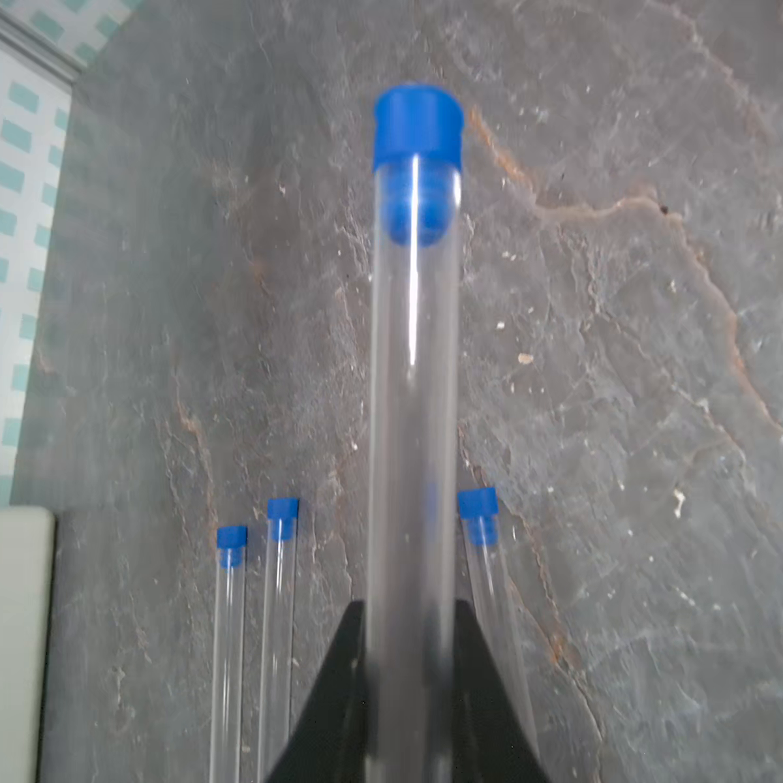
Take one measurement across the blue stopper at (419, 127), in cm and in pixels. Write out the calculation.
Real span ≈ 1.4 cm
Edges: (376, 127), (462, 127)
Span in the image = 462 - 376 = 86 px
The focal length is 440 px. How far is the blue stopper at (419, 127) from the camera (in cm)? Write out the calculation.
Depth = focal length · real span / span in the image = 440 · 1.4 / 86 = 7.2 cm
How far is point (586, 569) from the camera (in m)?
0.161
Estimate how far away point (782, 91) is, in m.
0.158
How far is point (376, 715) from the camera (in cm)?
6.5
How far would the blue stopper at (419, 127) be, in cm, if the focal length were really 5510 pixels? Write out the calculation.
Depth = focal length · real span / span in the image = 5510 · 1.4 / 86 = 89.7 cm
